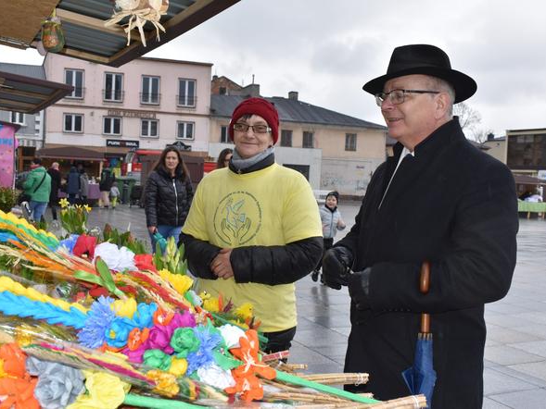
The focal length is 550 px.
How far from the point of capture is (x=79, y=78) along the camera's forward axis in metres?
37.1

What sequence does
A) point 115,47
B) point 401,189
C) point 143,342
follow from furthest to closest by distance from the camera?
point 115,47
point 401,189
point 143,342

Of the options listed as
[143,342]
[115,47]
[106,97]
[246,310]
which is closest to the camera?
[143,342]

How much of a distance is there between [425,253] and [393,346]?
373 millimetres

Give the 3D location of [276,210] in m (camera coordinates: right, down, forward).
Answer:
(0.02, 0.03, 2.77)

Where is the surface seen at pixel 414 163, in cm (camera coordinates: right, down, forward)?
(54, -16, 210)

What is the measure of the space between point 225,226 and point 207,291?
0.35 m

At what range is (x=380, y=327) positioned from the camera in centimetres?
208

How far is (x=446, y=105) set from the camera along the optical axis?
213 centimetres

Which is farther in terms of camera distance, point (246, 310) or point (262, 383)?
point (246, 310)

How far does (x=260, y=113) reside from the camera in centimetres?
284

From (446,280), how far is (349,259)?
0.51 meters

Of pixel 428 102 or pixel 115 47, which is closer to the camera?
pixel 428 102

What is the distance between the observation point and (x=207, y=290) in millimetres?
2839

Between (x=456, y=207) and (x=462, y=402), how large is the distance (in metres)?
0.69

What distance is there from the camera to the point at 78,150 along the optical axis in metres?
28.3

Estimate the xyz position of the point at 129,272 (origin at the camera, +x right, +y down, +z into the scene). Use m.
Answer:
(-0.41, 0.19, 1.56)

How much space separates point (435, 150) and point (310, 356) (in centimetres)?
330

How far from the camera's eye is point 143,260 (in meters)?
1.65

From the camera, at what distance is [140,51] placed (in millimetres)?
4221

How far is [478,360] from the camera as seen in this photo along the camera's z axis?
1.97 meters

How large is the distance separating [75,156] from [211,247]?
1043 inches

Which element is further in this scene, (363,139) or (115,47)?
(363,139)
